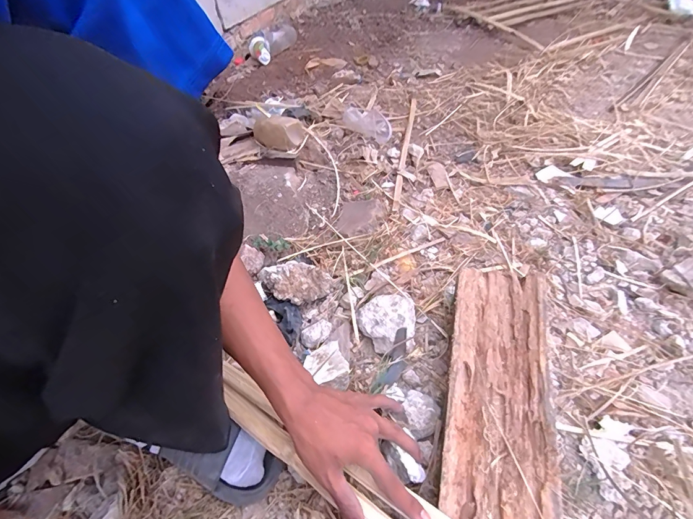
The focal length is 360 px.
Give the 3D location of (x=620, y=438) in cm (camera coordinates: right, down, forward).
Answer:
(32.2, 21.0, 42.4)

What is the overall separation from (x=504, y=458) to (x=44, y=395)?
39.3 centimetres

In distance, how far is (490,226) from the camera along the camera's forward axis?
66.9 cm

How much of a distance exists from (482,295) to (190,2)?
43.4 cm

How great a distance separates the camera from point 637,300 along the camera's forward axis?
544mm

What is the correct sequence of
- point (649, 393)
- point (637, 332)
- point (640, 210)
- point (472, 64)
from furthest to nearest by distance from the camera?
point (472, 64) > point (640, 210) > point (637, 332) > point (649, 393)

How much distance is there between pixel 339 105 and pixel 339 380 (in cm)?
84.5

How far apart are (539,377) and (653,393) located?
0.180 meters

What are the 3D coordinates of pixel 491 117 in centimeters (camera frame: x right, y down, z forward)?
(37.5, -36.9, 93.4)

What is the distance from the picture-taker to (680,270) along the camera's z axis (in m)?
0.555

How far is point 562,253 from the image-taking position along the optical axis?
2.024 ft

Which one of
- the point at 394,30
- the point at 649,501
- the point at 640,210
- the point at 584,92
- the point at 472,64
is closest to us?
the point at 649,501

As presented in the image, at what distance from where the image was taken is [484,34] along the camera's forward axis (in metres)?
1.400

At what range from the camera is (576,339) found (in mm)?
508

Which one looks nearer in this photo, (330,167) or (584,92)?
(330,167)

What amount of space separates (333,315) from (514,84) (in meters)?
0.895

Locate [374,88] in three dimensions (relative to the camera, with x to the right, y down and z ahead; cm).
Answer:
(8.7, -53.3, 112.3)

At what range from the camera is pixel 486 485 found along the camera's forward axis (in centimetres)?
36.1

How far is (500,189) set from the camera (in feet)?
2.433

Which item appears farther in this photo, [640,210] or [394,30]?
[394,30]

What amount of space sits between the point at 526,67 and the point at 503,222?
0.688m

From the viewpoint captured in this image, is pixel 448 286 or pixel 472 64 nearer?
pixel 448 286

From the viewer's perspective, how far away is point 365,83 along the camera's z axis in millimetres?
1160
